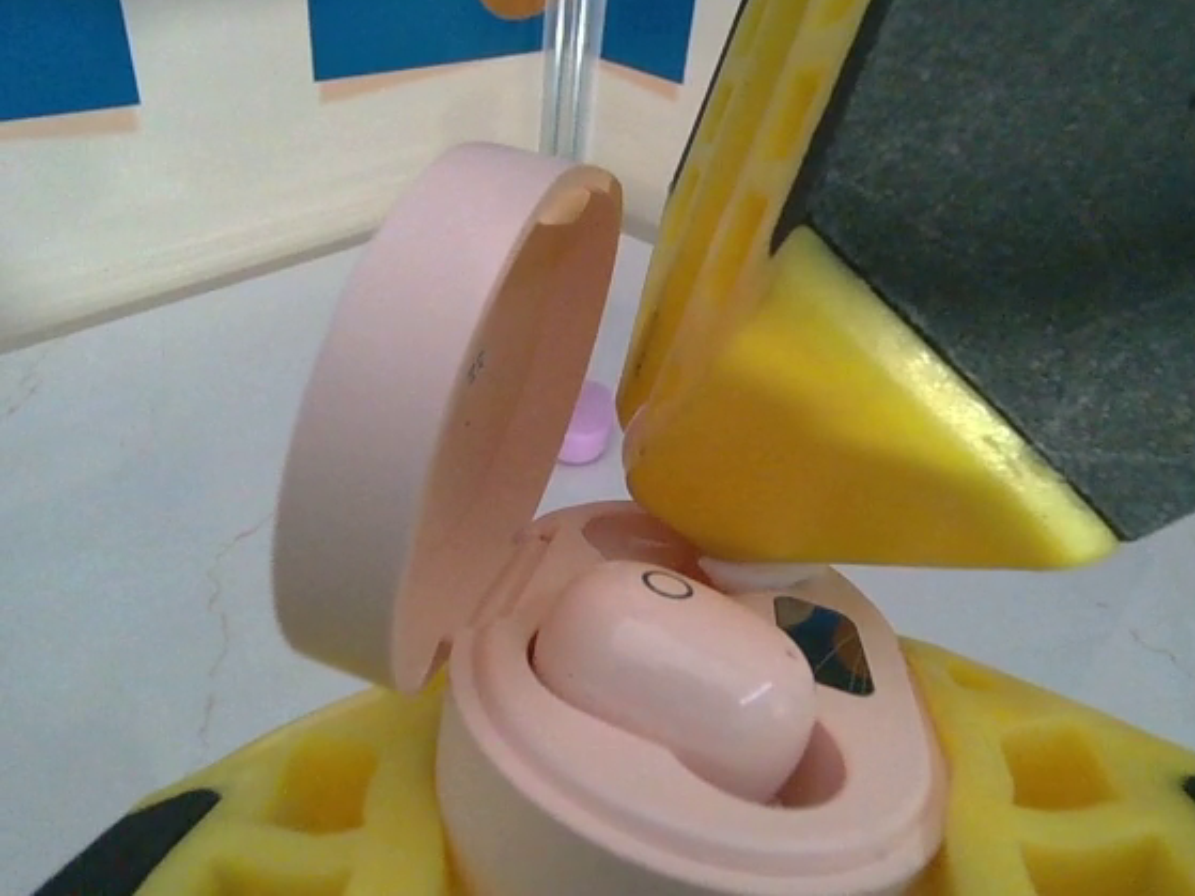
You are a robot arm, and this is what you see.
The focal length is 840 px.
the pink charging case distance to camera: 5.2 cm.
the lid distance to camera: 4.6 cm.
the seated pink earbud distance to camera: 5.9 cm.
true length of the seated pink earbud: 2.0 cm.
